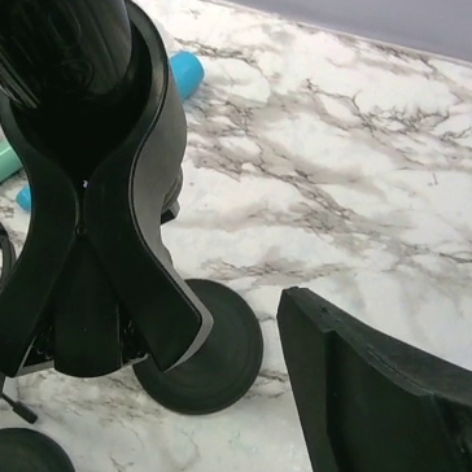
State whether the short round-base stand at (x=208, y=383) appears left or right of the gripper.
Right
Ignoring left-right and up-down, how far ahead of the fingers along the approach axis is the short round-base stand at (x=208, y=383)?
9.1 centimeters
